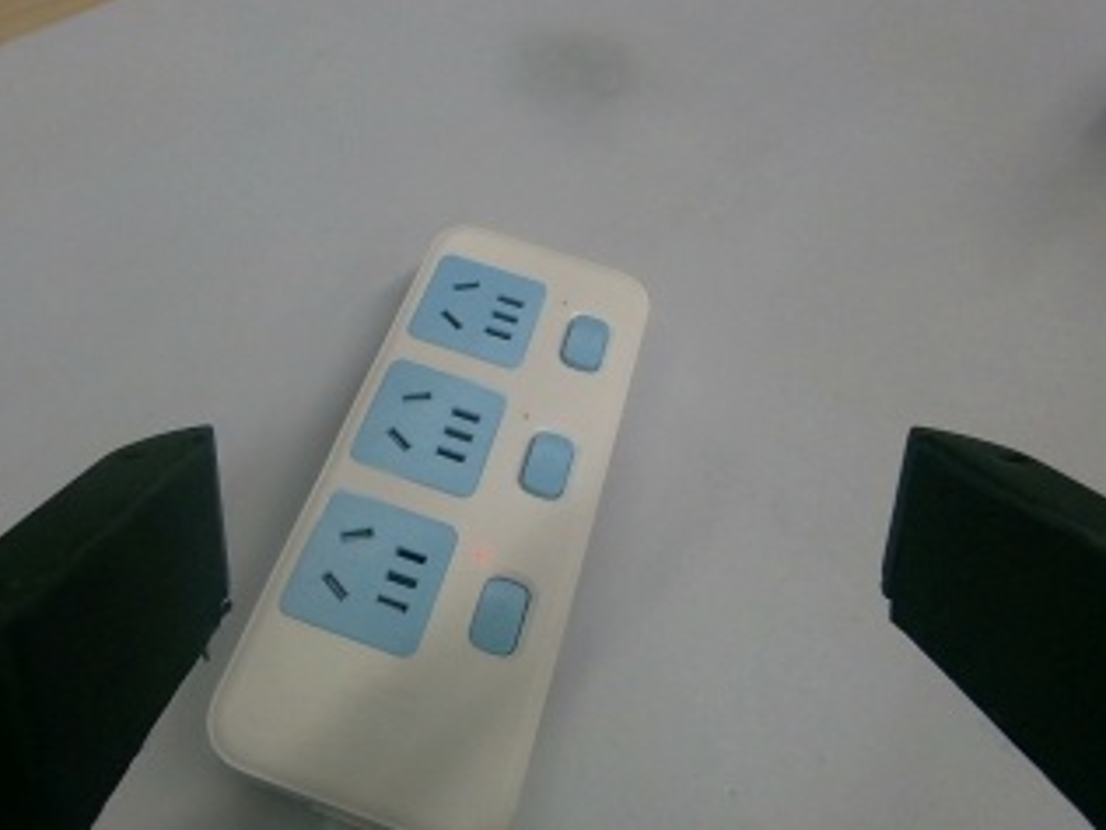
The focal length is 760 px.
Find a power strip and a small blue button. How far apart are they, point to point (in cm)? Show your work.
Power strip: at (376, 716), depth ≈ 16.7 cm
Small blue button: at (498, 618), depth ≈ 18.1 cm
Gap in the image plane ≈ 3.3 cm
Depth gap = 18.1 - 16.7 = 1.4 cm
Total distance = √(gap in the image plane² + depth gap²) = √(3.3² + 1.4²) = 3.6 cm
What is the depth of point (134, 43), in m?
0.312
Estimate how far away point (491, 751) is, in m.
0.166
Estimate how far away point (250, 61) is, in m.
0.313
